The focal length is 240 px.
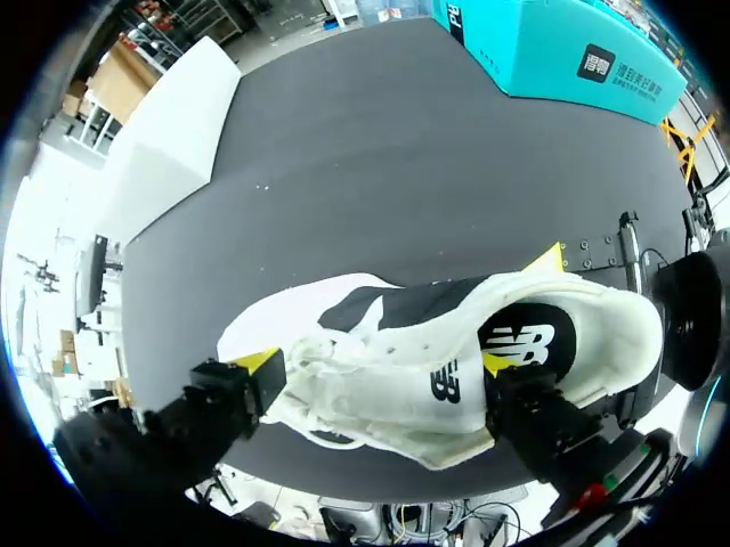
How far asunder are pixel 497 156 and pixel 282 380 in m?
0.239

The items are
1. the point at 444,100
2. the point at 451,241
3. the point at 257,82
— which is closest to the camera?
the point at 451,241

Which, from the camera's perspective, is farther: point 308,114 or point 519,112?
point 308,114

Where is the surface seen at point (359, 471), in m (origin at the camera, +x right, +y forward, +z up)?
(-0.010, 0.167, -0.191)

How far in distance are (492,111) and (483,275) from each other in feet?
0.593

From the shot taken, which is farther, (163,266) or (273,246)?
(163,266)

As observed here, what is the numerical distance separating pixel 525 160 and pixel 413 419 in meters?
0.231

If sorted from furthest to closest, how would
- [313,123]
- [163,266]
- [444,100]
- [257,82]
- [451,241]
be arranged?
[257,82]
[163,266]
[313,123]
[444,100]
[451,241]

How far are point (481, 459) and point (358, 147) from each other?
12.56 inches

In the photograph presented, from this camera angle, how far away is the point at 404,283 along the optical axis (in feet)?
0.615

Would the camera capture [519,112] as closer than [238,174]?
Yes

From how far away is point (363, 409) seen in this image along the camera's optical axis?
0.099m

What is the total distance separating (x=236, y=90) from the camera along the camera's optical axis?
32.2 cm

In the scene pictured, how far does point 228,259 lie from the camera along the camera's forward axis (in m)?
0.237

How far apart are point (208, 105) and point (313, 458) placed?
0.503m

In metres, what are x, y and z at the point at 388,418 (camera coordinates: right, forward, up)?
(0.008, 0.094, -0.068)

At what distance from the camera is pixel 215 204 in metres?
0.261

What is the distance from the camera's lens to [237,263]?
23.2cm

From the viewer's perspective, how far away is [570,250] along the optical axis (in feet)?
0.370

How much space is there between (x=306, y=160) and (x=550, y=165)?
253 mm

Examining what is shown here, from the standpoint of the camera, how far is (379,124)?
219mm

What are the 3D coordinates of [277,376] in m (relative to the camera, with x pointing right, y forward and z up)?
(-0.039, 0.090, -0.046)

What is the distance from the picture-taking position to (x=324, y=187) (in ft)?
0.721
